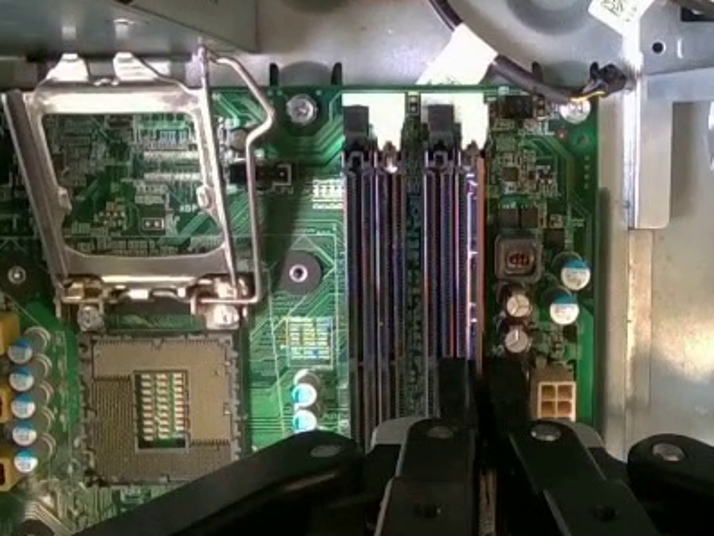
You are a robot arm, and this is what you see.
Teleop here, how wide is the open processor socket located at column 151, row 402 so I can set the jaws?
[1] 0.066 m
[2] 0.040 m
[2] 0.040 m
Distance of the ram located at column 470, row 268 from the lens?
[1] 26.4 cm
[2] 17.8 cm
[2] 17.8 cm
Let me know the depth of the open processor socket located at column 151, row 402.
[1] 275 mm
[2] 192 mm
[2] 192 mm
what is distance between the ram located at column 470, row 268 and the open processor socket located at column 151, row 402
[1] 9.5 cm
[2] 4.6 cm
[1] 9.5 cm
